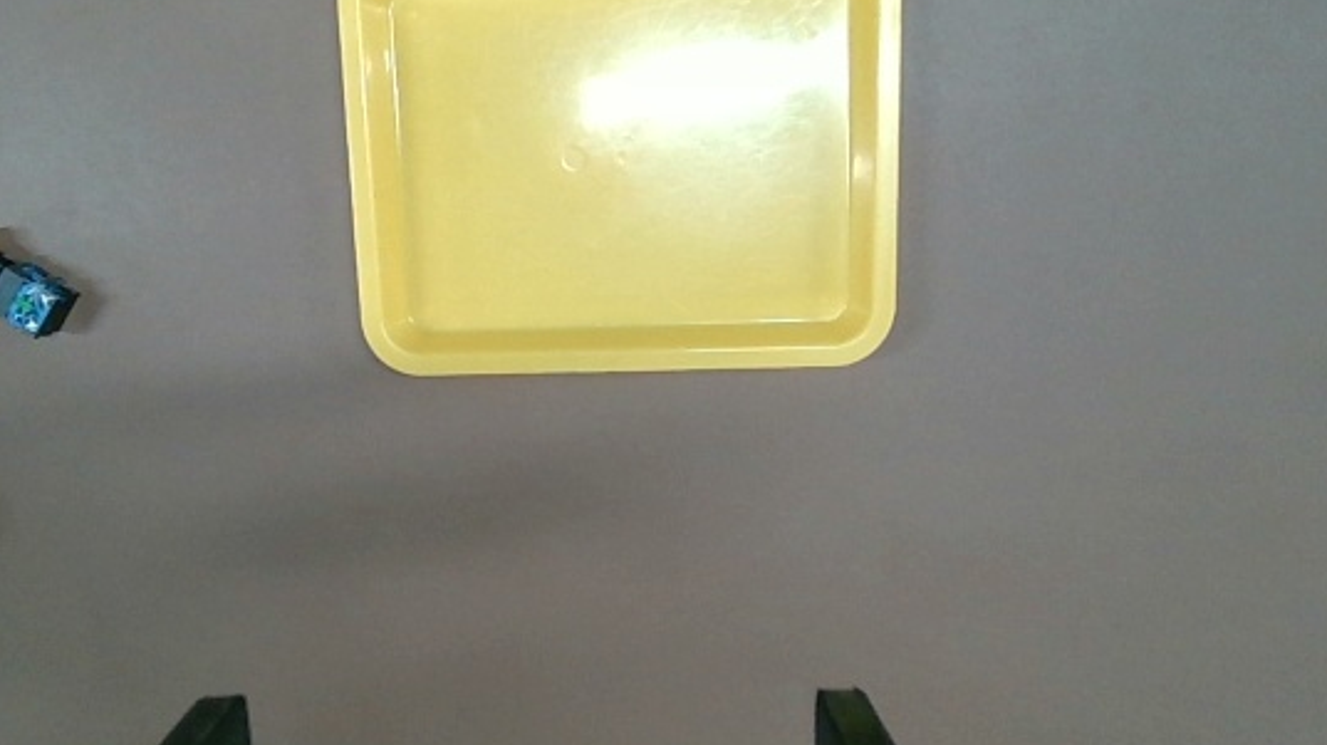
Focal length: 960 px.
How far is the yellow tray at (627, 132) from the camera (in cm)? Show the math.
Actual size ≈ 33.4 cm
Edge pixels: (350, 153), (897, 140)
Size in pixels = √((897 − 350)² + (153 − 140)²) = 547 px
Depth = focal length × actual size ÷ size in pixels = 960 × 33.4 ÷ 547 = 58.6 cm
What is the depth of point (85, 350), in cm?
64.9
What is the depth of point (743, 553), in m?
0.647
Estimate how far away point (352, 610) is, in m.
0.671
